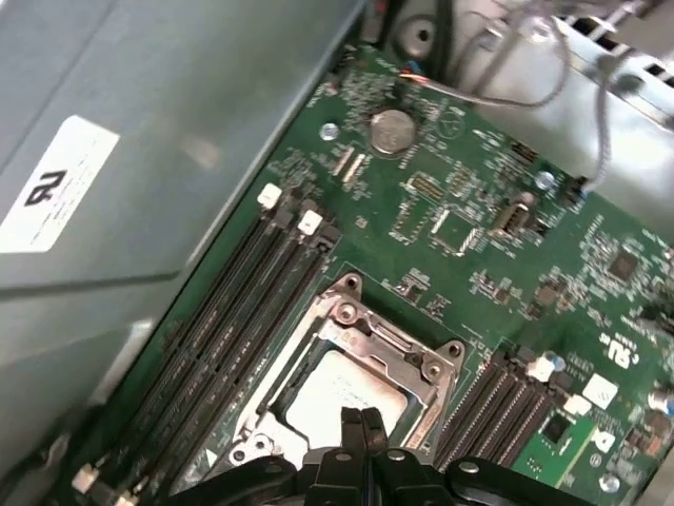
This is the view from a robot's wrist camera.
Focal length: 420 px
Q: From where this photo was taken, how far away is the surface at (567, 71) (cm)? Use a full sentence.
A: From the viewpoint of this photo, the surface at (567, 71) is 19.6 centimeters away.
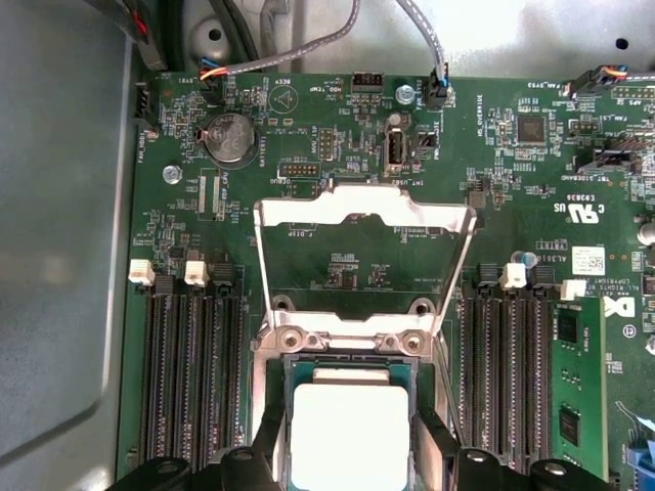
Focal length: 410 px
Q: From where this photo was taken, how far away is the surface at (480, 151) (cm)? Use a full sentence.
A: From the viewpoint of this photo, the surface at (480, 151) is 16.5 centimeters away.
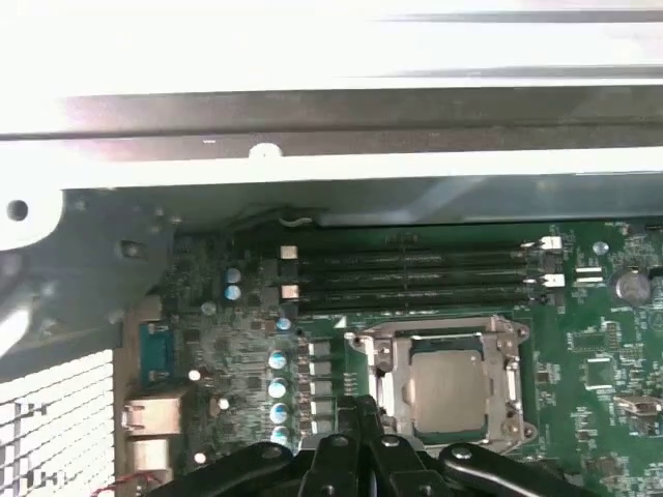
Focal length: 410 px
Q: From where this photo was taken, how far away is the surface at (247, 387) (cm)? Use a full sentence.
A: From the viewpoint of this photo, the surface at (247, 387) is 22.4 centimeters away.
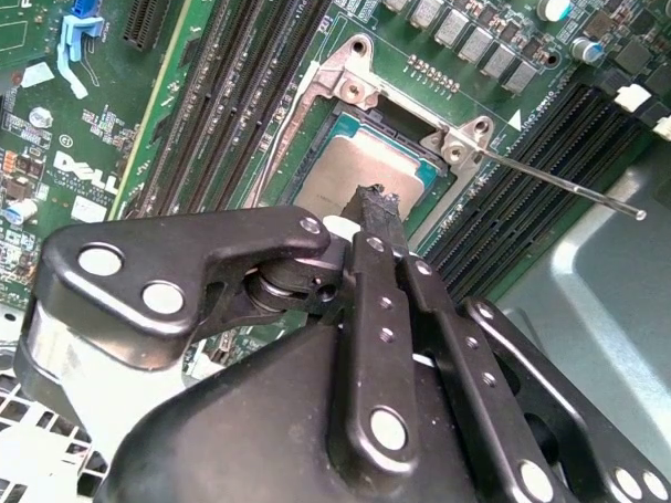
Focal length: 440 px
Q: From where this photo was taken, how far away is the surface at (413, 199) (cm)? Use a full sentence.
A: From the viewpoint of this photo, the surface at (413, 199) is 17.6 centimeters away.
